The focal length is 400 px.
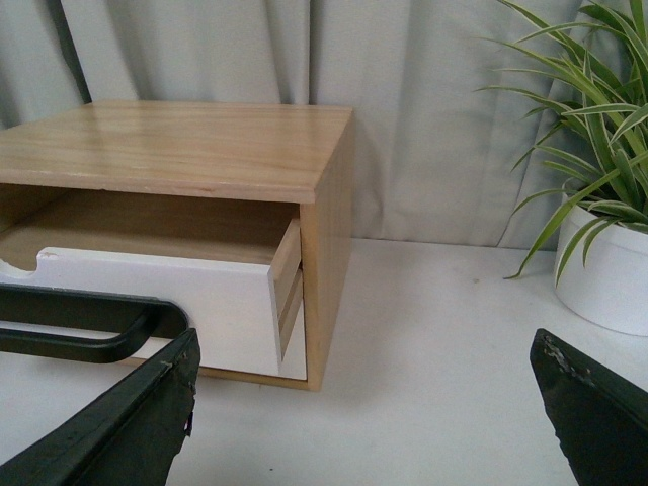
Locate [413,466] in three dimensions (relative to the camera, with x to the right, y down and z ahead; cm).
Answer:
(7.2, 17.6, 32.1)

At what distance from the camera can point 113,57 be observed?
1.670ft

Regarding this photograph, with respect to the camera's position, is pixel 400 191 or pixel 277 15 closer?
pixel 277 15

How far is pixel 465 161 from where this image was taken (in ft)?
1.739

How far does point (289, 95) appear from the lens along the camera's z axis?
50.8 cm

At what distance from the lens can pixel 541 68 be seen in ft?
1.477

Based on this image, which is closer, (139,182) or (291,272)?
(291,272)

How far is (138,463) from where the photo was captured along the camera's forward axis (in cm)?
7.6

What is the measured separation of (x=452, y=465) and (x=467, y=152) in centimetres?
37.1

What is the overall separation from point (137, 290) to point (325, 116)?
0.302 meters

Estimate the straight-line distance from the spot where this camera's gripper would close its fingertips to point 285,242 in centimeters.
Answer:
17.4

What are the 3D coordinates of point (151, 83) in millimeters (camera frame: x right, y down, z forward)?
(-234, -223, 542)

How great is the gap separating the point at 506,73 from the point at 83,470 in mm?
533

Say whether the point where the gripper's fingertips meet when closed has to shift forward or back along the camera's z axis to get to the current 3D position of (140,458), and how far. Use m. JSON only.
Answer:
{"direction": "back", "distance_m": 0.024}

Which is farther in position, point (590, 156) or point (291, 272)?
point (590, 156)

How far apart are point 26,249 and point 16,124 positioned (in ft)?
1.211

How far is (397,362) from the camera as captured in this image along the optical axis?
1.356ft

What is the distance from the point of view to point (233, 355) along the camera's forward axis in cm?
24.3

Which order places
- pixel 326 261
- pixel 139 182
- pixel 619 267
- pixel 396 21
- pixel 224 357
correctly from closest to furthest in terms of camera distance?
pixel 224 357
pixel 139 182
pixel 326 261
pixel 619 267
pixel 396 21

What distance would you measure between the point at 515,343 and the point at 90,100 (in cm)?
63.1

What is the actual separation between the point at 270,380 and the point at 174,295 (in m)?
0.185

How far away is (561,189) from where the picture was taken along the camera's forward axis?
43.7 cm

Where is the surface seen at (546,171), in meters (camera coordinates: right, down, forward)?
(0.280, -0.096, 0.506)

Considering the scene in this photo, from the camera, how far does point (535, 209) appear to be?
1.792 ft

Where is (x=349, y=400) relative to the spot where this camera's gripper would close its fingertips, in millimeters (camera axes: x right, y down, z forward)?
(16, 119, 272)

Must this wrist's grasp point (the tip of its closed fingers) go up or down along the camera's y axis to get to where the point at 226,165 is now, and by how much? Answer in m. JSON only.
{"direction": "up", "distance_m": 0.087}

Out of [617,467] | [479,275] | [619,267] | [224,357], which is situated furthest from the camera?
[479,275]
